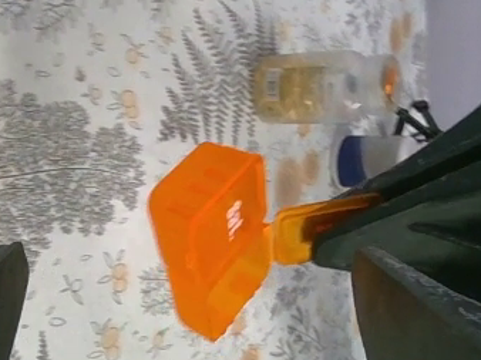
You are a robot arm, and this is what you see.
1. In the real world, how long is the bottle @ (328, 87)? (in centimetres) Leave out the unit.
9.7
